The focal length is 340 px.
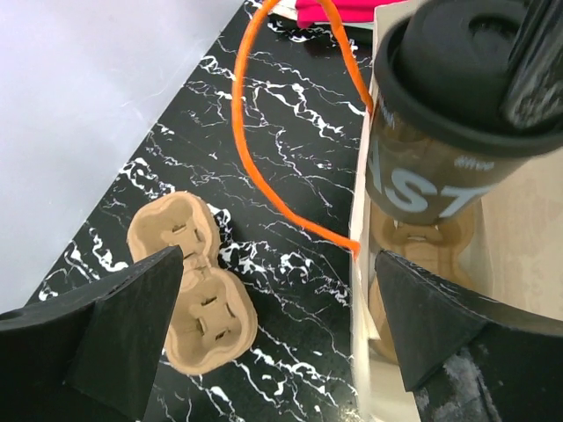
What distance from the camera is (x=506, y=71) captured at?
0.385ft

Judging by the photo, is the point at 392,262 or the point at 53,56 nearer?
the point at 392,262

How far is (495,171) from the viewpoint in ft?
0.459

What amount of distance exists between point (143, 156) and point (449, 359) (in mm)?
550

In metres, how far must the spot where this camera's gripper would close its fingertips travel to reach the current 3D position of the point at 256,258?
0.310

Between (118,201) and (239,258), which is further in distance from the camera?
(118,201)

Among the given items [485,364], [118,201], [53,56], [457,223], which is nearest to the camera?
[485,364]

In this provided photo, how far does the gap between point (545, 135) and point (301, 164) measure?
36.0 cm

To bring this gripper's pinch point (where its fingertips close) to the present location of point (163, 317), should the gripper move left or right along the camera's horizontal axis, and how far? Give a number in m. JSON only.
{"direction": "left", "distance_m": 0.043}

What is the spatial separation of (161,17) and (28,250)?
1.265 ft

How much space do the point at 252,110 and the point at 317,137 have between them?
0.114 meters

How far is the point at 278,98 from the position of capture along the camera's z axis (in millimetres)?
511

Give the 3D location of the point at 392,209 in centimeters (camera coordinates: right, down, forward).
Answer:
(6.4, -0.3, 19.9)

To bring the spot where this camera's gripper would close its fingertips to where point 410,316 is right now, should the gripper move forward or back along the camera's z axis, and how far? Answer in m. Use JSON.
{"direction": "back", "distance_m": 0.037}

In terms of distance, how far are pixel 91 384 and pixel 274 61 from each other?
530 mm

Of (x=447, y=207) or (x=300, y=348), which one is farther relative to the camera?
(x=300, y=348)

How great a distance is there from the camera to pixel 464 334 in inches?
3.11

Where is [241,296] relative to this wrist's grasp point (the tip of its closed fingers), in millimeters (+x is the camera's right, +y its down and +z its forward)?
(-44, 72, 232)

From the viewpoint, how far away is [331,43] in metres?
0.513

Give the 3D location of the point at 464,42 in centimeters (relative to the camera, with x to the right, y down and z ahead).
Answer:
(7.2, -6.8, 13.5)

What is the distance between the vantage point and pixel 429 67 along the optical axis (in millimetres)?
131

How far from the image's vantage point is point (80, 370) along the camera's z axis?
0.250ft

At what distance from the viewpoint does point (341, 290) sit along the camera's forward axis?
0.416 meters

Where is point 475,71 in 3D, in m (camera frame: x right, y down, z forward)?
(0.070, -0.052, 0.122)

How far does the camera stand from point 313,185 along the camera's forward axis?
46.1cm

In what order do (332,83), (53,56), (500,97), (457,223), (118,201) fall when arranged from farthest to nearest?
(118,201)
(332,83)
(53,56)
(457,223)
(500,97)

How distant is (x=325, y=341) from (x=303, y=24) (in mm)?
444
